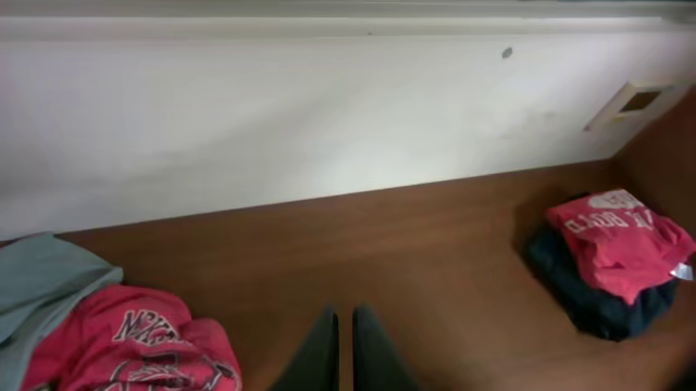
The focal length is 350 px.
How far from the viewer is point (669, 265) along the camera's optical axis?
0.622 metres

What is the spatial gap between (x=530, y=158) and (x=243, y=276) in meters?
0.700

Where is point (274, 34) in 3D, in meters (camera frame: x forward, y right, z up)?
(0.433, -0.092, 0.200)

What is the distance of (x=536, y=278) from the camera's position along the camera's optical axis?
0.706m

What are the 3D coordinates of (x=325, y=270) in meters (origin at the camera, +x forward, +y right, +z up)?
(0.649, -0.043, -0.138)

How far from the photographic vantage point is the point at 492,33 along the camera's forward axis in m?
0.517

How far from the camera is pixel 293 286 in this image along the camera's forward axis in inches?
24.52

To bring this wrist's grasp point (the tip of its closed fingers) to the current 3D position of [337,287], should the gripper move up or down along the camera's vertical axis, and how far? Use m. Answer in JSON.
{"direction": "down", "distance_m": 0.130}

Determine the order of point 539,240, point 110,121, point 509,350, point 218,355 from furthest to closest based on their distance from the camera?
point 539,240, point 509,350, point 218,355, point 110,121

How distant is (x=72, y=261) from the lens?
22.76 inches

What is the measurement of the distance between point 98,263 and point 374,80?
1.784ft

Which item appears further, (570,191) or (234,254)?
(570,191)

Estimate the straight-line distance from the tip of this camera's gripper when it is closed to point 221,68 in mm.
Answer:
437

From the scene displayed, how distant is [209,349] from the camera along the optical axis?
497mm

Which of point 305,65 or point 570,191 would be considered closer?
point 305,65

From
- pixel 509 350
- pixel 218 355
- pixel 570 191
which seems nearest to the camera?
pixel 218 355

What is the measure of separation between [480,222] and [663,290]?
0.344m

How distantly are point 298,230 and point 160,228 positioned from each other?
25.4cm

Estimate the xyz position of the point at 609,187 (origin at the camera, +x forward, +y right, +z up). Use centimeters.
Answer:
(90.2, 67.2, 2.3)

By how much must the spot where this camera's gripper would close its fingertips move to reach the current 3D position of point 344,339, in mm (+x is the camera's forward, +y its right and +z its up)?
(486, -7, -203)

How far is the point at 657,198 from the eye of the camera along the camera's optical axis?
0.881 metres

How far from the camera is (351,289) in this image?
63.5 centimetres

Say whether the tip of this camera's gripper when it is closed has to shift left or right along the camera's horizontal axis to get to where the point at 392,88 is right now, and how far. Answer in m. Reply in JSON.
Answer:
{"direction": "right", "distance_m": 0.068}

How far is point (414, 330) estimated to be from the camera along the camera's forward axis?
60.7 centimetres

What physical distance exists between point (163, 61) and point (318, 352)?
18.10 inches

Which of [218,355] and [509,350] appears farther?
[509,350]

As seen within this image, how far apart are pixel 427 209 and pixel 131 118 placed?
568mm
